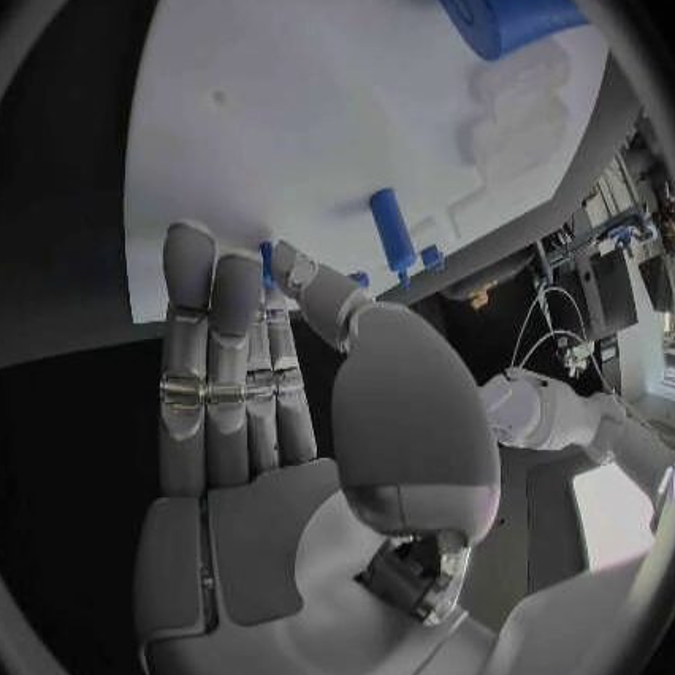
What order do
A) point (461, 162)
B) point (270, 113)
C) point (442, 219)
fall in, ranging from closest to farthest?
1. point (270, 113)
2. point (461, 162)
3. point (442, 219)

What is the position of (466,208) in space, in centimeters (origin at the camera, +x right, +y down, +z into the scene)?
(13.3, -10.4, 18.1)

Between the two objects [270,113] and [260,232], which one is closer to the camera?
[270,113]

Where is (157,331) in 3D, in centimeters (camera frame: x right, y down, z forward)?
(-22.2, -0.6, 20.4)

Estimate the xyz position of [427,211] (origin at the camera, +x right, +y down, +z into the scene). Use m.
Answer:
(0.082, -0.090, 0.171)

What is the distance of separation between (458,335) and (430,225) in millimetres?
2986

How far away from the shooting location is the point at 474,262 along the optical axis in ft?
1.526

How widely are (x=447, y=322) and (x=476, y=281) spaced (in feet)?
5.530

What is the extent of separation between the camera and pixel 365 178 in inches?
4.52

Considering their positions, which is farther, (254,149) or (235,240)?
(235,240)

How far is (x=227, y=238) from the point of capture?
0.368 feet

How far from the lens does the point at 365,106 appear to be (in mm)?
72

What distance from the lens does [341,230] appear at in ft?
0.524

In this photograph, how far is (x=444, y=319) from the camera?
8.936 feet

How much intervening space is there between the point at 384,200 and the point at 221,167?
8.7 cm

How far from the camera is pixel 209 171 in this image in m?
0.070

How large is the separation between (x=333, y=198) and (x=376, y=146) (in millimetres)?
38

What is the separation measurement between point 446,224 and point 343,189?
14.6cm

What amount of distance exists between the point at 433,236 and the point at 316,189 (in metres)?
0.169

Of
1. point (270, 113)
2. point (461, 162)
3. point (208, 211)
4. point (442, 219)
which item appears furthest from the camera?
point (442, 219)

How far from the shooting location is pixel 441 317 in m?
2.609

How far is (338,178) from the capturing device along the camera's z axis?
10.8 cm

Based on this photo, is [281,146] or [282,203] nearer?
[281,146]
